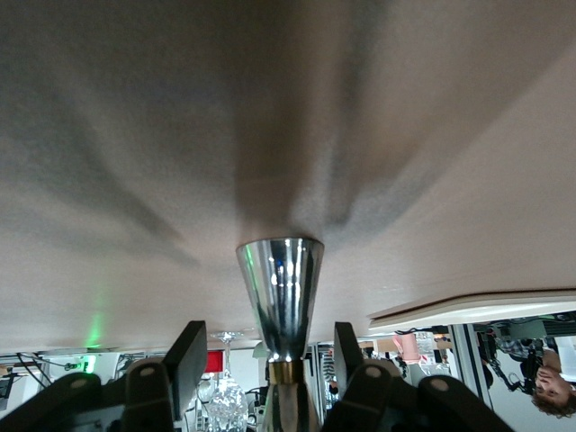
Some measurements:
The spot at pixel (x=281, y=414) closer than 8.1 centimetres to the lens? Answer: No
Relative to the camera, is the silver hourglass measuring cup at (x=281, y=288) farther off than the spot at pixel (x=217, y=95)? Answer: Yes
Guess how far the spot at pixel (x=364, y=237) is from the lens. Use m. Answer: 0.150 metres
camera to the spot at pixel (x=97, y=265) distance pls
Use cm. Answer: 16.5 centimetres
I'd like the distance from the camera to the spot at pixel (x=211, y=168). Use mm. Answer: 88 millimetres
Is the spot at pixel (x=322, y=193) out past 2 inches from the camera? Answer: Yes
